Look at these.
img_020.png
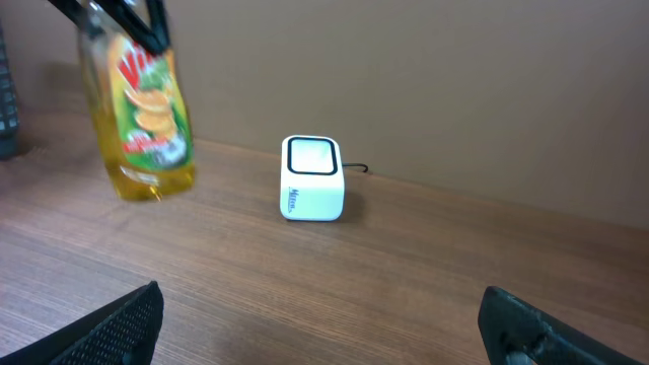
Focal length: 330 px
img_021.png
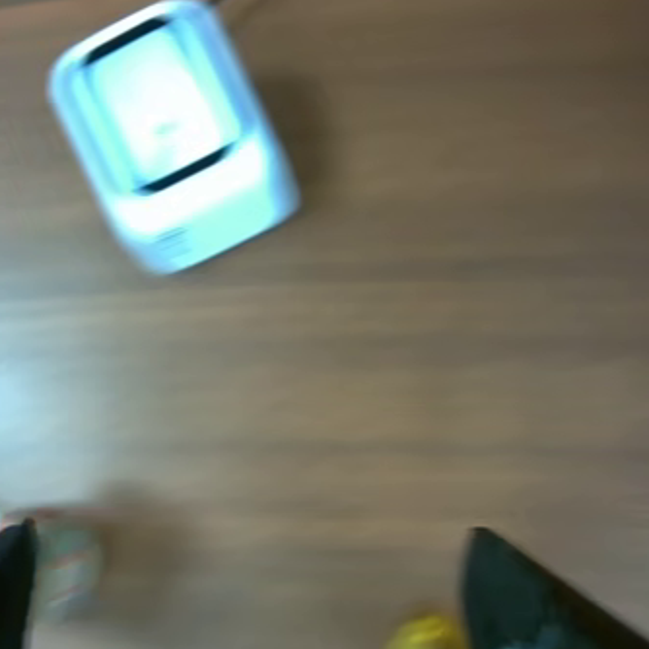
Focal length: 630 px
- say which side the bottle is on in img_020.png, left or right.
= left
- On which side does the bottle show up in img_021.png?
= right
